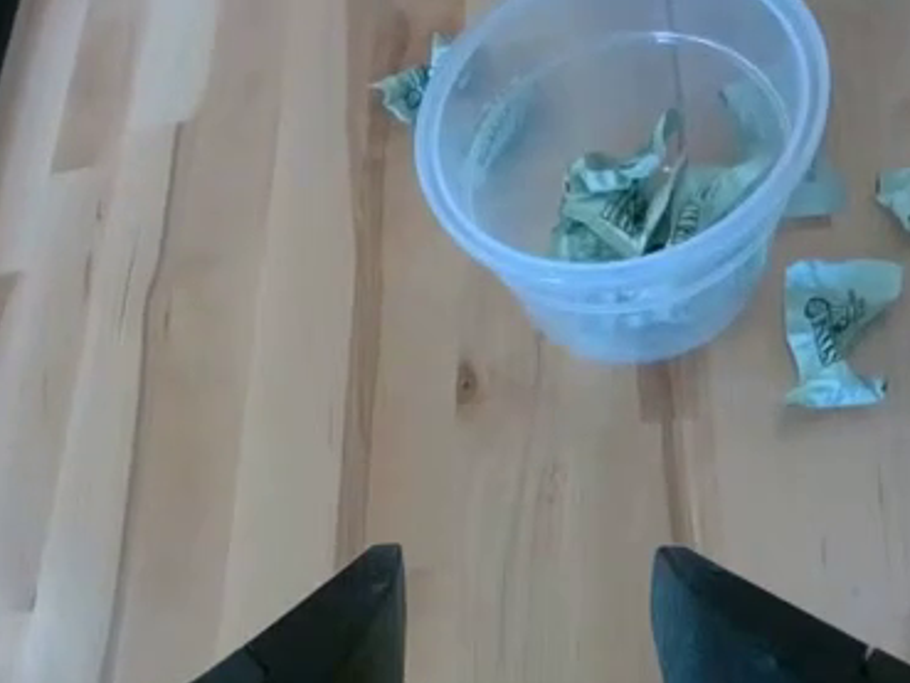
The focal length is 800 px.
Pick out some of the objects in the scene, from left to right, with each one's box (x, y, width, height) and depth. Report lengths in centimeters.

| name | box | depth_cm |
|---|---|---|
| green wrapped candy | [372, 35, 77, 88] | 32.6 |
| green wrapped candy | [464, 89, 69, 96] | 24.6 |
| green wrapped candy | [550, 219, 71, 45] | 27.0 |
| green wrapped candy | [562, 163, 121, 96] | 25.3 |
| green wrapped candy | [567, 108, 116, 87] | 25.8 |
| green wrapped candy | [666, 158, 103, 89] | 23.3 |
| green wrapped candy | [720, 79, 126, 140] | 26.9 |
| green wrapped candy | [784, 259, 119, 150] | 25.1 |

